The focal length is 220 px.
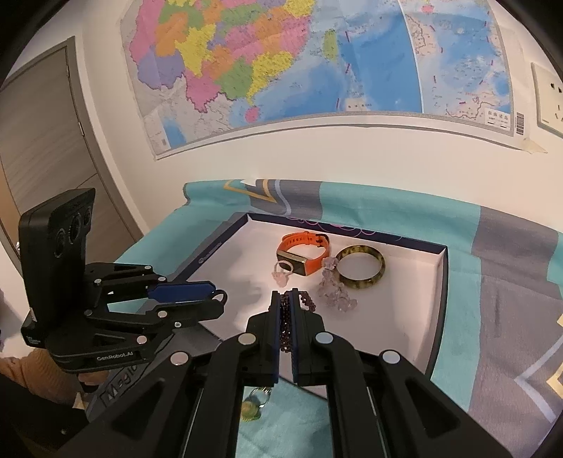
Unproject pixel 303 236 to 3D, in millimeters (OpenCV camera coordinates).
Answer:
(29, -10, 289)

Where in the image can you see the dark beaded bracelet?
(285, 324)

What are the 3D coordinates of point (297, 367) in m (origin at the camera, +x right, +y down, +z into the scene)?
(0.005, 0.045, 0.069)

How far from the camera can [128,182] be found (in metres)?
1.003

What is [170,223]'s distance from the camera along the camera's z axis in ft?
1.576

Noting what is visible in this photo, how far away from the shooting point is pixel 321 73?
0.226 meters

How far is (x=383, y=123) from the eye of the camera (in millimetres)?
230

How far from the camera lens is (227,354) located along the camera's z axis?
0.068m

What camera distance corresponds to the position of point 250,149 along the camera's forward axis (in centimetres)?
39.0

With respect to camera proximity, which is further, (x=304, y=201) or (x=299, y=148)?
(x=304, y=201)

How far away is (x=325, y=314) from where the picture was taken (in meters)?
0.207

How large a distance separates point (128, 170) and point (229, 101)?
92.6 cm

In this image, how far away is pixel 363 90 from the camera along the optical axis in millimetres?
214

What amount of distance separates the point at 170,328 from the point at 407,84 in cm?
34.6

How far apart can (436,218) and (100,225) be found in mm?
1554

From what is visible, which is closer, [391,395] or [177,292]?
[391,395]

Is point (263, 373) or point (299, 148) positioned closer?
point (263, 373)

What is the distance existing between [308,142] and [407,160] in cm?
15.5
